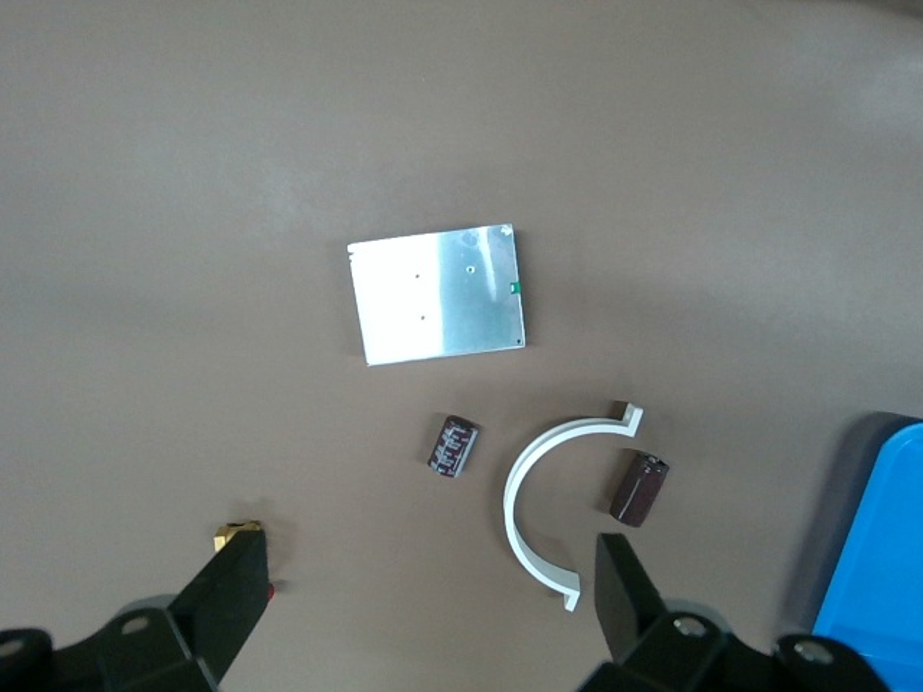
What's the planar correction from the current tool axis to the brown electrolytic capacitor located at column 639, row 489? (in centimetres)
Move 16.0 cm to the right and 8.4 cm down.
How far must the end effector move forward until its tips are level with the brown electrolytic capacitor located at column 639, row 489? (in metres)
Close to 0.312 m.
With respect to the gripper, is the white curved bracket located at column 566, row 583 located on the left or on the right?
Should be right.
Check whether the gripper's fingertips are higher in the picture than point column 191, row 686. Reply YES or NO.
YES.
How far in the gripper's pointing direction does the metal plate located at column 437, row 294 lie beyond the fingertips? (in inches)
11.3 in more.
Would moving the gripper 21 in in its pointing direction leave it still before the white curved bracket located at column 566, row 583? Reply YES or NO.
NO
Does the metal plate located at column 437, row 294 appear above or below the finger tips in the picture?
In the picture, the metal plate located at column 437, row 294 is above the finger tips.
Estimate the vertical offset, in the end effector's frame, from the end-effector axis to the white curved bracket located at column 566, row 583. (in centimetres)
For the arm to point straight at the white curved bracket located at column 566, row 583, its up/down shift in gripper coordinates is 17.8 cm down.
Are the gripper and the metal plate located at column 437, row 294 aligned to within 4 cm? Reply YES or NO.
NO
